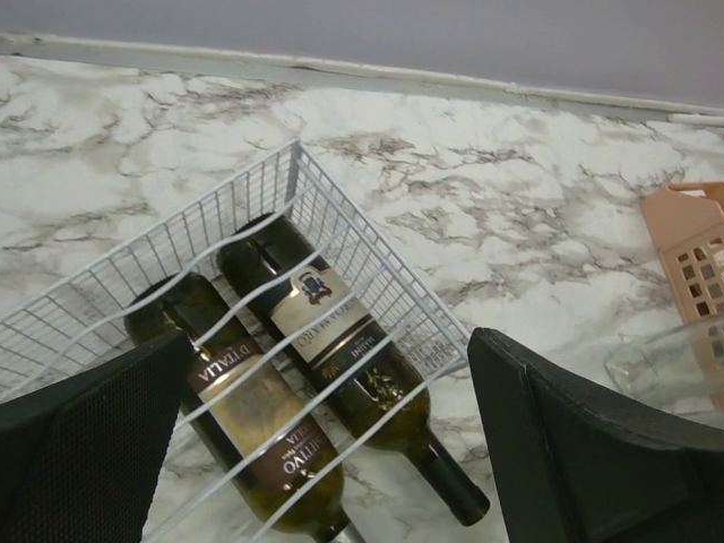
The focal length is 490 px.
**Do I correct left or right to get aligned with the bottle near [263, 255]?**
left

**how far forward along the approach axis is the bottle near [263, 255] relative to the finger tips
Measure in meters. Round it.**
0.18

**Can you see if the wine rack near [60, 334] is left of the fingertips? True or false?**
True

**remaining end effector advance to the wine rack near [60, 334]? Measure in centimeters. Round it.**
15

